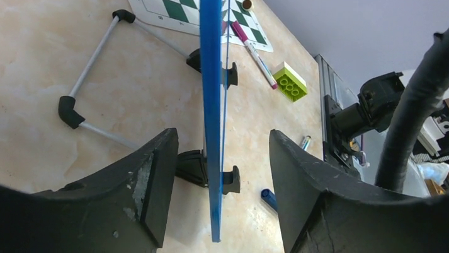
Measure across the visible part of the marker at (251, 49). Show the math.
Real size ≈ 14.1 cm
Endpoints: (233, 22), (276, 88)
Size in the image = √((276 − 233)² + (88 − 22)²) = 79 px
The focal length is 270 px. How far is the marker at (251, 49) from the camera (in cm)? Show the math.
Distance from the camera = focal length × real size / size in the image = 270 × 14.1 / 79 = 48.2 cm
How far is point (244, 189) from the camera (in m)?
0.298
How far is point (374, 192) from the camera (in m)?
0.072
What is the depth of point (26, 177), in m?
0.167
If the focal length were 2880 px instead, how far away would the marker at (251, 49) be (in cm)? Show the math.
Distance from the camera = focal length × real size / size in the image = 2880 × 14.1 / 79 = 514.0 cm
